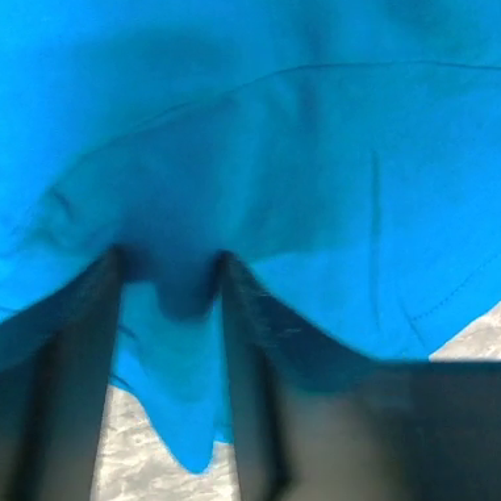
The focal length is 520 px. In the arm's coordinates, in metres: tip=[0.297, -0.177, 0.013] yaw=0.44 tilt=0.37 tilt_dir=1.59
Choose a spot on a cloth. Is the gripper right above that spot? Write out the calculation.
Cloth: at (333, 83)
Spot straight below the gripper: (168, 256)
Offset right in the picture ~ 0.044 m
Offset up in the picture ~ 0.050 m
Picture right, in the arm's axes = (cos(yaw), sin(yaw)) = (cos(0.44), sin(0.44)) = (0.905, 0.426)
Picture up, in the arm's axes = (-sin(yaw), cos(yaw)) = (-0.426, 0.905)
Move = offset right * picture right + offset up * picture up = 0.044 * (0.905, 0.426) + 0.050 * (-0.426, 0.905) = (0.019, 0.064) m
Target = tip + move = (0.297, -0.177) + (0.019, 0.064) = (0.316, -0.113) m
Length of the move = sqrt(0.019**2 + 0.064**2) = 0.067 m
Lined up (within 0.02 m)? 0.067 >= 0.02, so no
